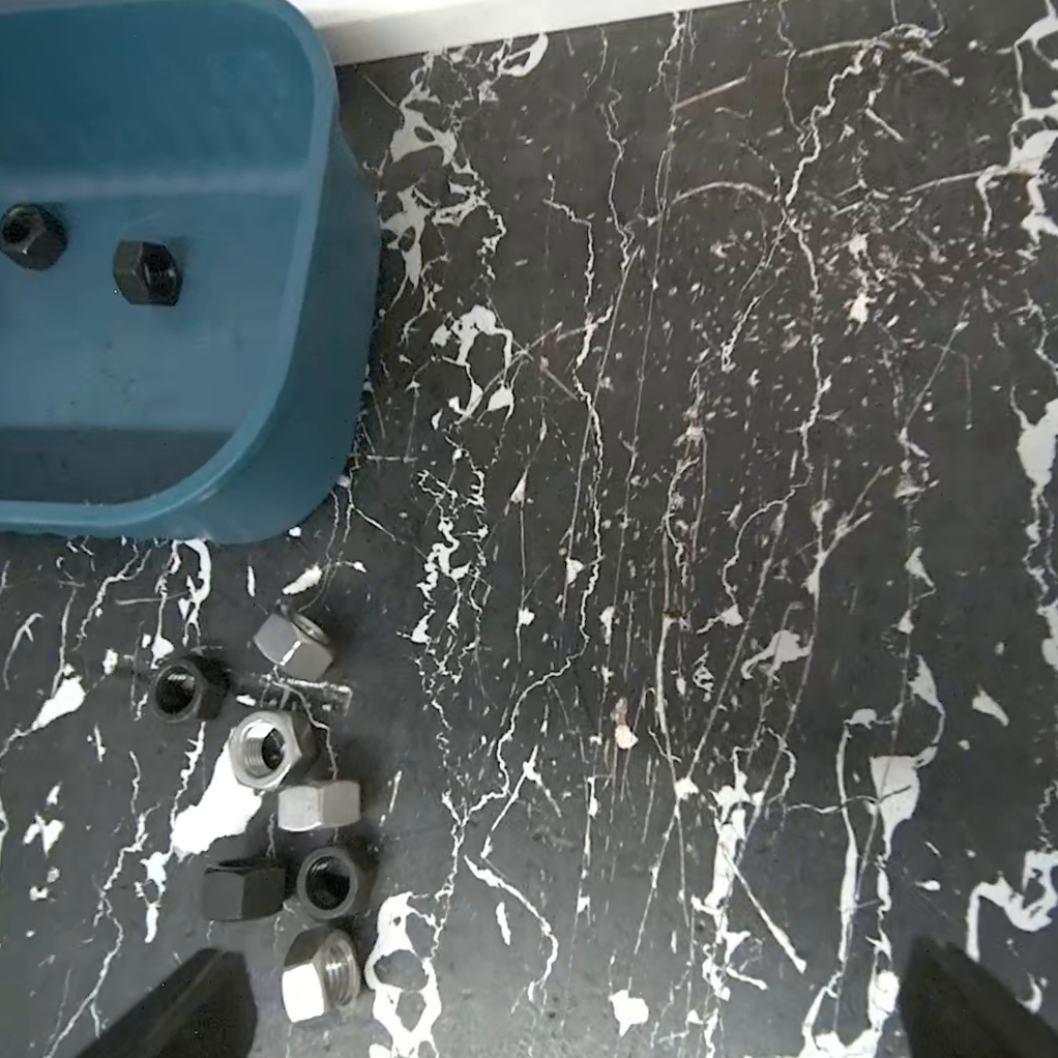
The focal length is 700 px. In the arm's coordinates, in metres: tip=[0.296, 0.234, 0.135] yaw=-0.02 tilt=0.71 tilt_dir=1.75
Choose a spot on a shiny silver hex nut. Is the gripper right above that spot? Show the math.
Shiny silver hex nut: pixel (315, 806)
Spot straight below the gripper: (650, 862)
Error right in the image ≈ -0.102 m
Error up in the image ≈ 0.014 m
Image right, in the arm's axes = (cos(yaw), sin(yaw)) = (cos(-0.02), sin(-0.02)) = (1.000, -0.020)
Image up, in the arm's axes = (-sin(yaw), cos(yaw)) = (0.020, 1.000)
Move = error right × image right + error up × image up = -0.102 × (1.000, -0.020) + 0.014 × (0.020, 1.000) = (-0.102, 0.016) m
Target = tip + move = (0.296, 0.234) + (-0.102, 0.016) = (0.194, 0.250) m
Distance to move = √((-0.102)² + 0.016²) = 0.103 m
Lined up (within 0.02 m)? 0.103 ≥ 0.02, so no
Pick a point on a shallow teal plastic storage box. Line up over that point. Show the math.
Shallow teal plastic storage box: pixel (143, 108)
Spot straight below the gripper: (650, 862)
Error right in the image ≈ -0.196 m
Error up in the image ≈ 0.263 m
Image right, in the arm's axes = (cos(yaw), sin(yaw)) = (cos(-0.02), sin(-0.02)) = (1.000, -0.020)
Image up, in the arm's axes = (-sin(yaw), cos(yaw)) = (0.020, 1.000)
Move = error right × image right + error up × image up = -0.196 × (1.000, -0.020) + 0.263 × (0.020, 1.000) = (-0.191, 0.267) m
Target = tip + move = (0.296, 0.234) + (-0.191, 0.267) = (0.105, 0.501) m
Distance to move = √((-0.191)² + 0.267²) = 0.328 m
Lined up before moving (within 0.02 m)? 0.328 ≥ 0.02, so no
